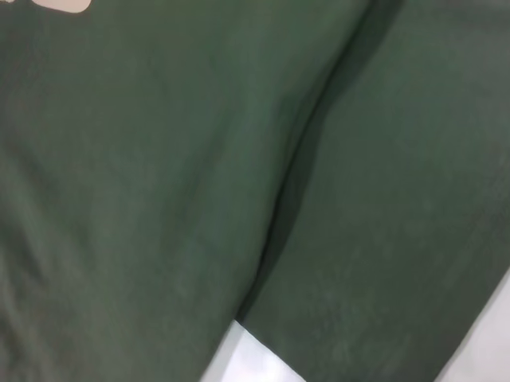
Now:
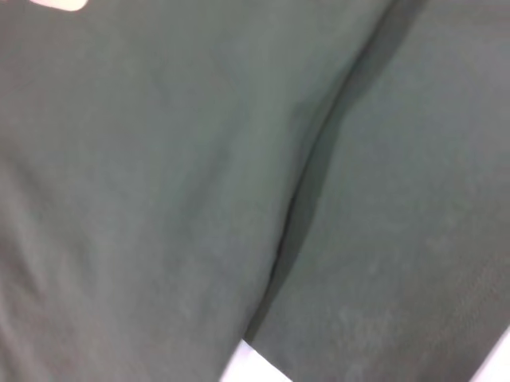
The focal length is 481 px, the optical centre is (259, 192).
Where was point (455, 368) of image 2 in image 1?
[433, 346]
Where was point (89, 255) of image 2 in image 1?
[90, 242]
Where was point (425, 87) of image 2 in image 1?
[404, 82]
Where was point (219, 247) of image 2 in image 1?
[212, 232]
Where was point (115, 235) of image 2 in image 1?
[114, 223]
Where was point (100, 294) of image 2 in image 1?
[100, 278]
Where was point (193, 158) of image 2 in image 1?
[188, 150]
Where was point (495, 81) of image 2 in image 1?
[470, 76]
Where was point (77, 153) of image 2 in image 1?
[79, 145]
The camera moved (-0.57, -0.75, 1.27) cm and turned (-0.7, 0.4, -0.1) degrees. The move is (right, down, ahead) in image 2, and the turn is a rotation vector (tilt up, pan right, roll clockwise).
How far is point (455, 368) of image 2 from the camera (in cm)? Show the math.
In image 1: (433, 346)
Lens distortion: small
With the camera's turn undone = (433, 346) rotated by (0.7, -0.4, 0.1) degrees = (428, 339)
Parallax in y = 339 − 368 = -29 px
Pixels from centre = 339 − 192 = 147 px
Depth = (focal length × move down − pixels from centre × move ahead) ÷ parallax = (481 × (-0.75) − 147 × 1.27) ÷ (-29) = (-360.75 − 186.69) ÷ (-29) = -547.44 ÷ (-29) = 18.9 cm
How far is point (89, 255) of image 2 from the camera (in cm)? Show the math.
In image 1: (90, 242)
Lens distortion: small
With the camera's turn undone = (90, 242) rotated by (0.7, -0.4, 0.1) degrees = (86, 236)
Parallax in y = 236 − 255 = -19 px
Pixels from centre = 236 − 192 = 44 px
Depth = (focal length × move down − pixels from centre × move ahead) ÷ parallax = (481 × (-0.75) − 44 × 1.27) ÷ (-19) = (-360.75 − 55.88) ÷ (-19) = -416.63 ÷ (-19) = 21.9 cm
